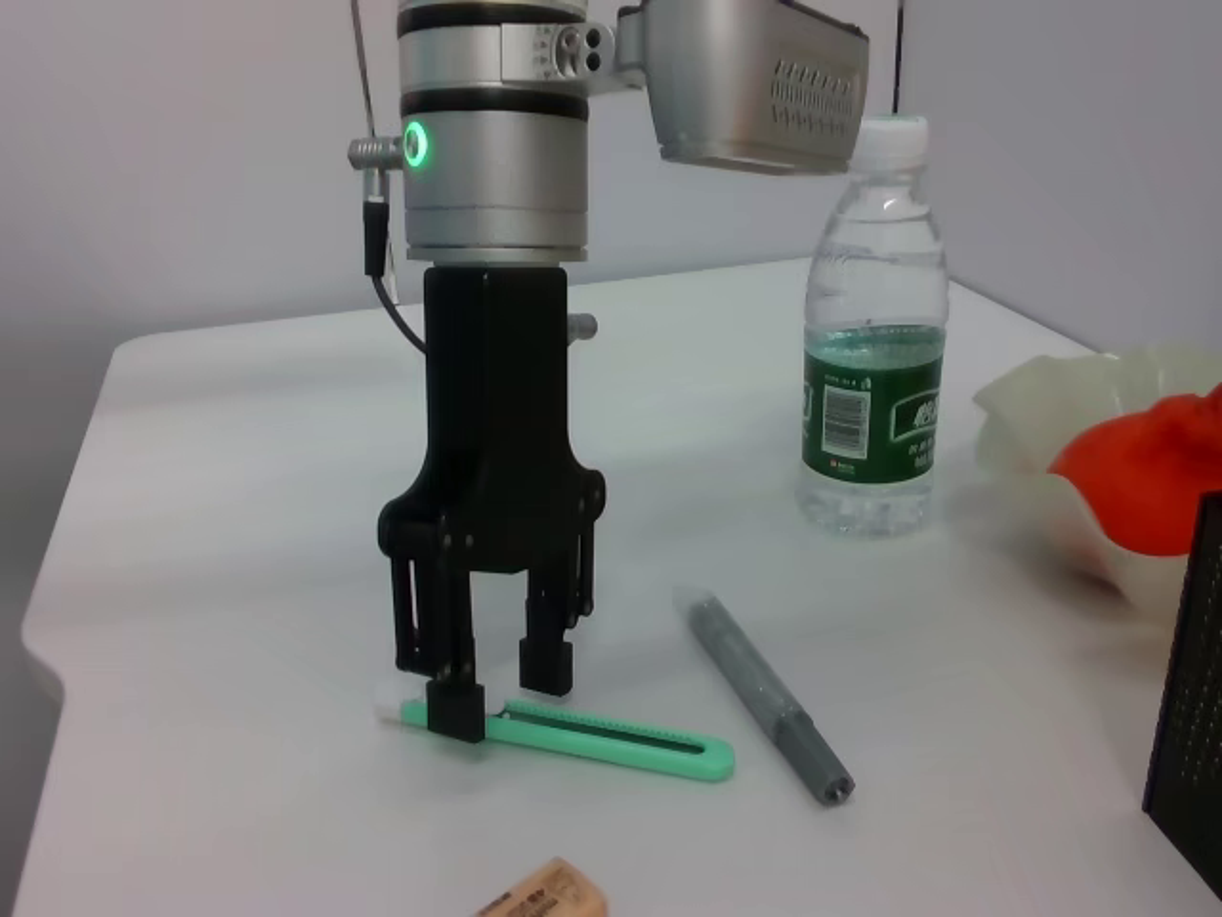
The estimated width of the bottle is 5.9 centimeters.
A ruler laid along the bottle would read about 18.0 centimeters.
The distance from the green art knife near (611, 742) to the bottle near (873, 344) is 20.5 centimeters.
